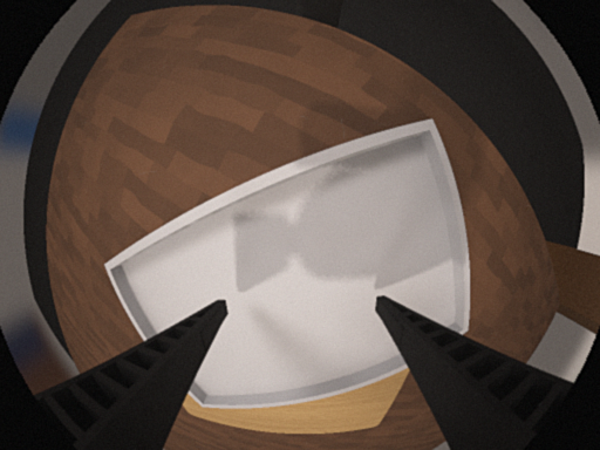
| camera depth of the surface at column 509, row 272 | 4.9 inches |
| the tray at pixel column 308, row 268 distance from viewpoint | 4.7 inches |
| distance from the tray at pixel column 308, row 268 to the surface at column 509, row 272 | 9.0 inches |
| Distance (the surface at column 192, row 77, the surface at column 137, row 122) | 2.4 inches |
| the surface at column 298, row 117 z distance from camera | 4.4 inches |
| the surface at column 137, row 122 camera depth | 4.4 inches |
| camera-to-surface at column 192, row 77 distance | 4.3 inches |
